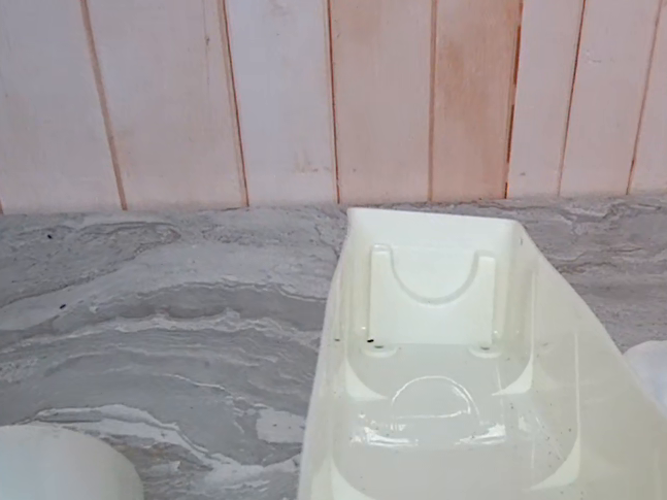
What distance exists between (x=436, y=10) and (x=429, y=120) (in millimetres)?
72

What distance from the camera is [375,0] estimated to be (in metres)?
0.512

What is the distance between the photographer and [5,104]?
522 mm

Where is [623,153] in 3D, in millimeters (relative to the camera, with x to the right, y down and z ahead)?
(243, -81, 566)

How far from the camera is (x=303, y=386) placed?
355 millimetres

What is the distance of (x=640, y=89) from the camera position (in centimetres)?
54.6

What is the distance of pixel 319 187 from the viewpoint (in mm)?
559

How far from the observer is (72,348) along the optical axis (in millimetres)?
389

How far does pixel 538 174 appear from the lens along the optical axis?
1.862 ft

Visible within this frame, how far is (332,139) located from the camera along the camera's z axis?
0.546m

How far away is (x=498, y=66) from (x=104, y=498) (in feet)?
1.328

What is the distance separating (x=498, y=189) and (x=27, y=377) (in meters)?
0.344

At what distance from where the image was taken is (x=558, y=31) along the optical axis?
0.525 metres

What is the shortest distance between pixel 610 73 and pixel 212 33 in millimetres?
285

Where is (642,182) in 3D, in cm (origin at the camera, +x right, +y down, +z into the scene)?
(26.9, -6.0, 57.8)

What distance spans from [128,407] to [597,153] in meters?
0.398

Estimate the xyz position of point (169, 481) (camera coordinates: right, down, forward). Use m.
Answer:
(-0.061, 0.089, 0.310)
